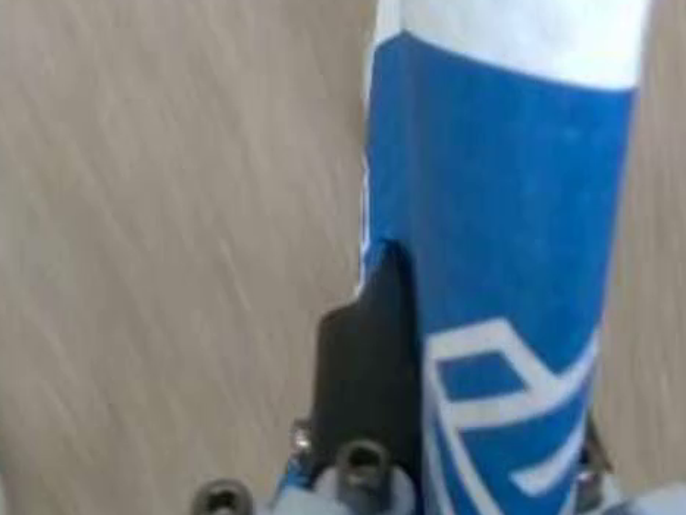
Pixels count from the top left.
What's the depth of the point at [253, 257] in this frame in millimeters?

288 millimeters

Tell me the distance from the camera to the point at [197, 222]. Measure in millimeters.

295 millimeters

Work out how far the point at [52, 188] is from the camera's viewpoint. Measure in millimeters.

307 millimeters

So is the point at [87, 418] further from the camera than 110 millimeters, would you say? True or false?

true

Could you estimate how far the point at [138, 389] is from the camera in millimeters?

279 millimeters

I want to know how far the point at [630, 322] is from the camera. Measure in millimeters.

264 millimeters

Compute the norm of the vector from the point at [138, 389] to the point at [630, 322]. Measure in millimeters.

188 millimeters

Please report the distance between the lens and the point at [326, 212]. Measure in millimeters.

290 millimeters

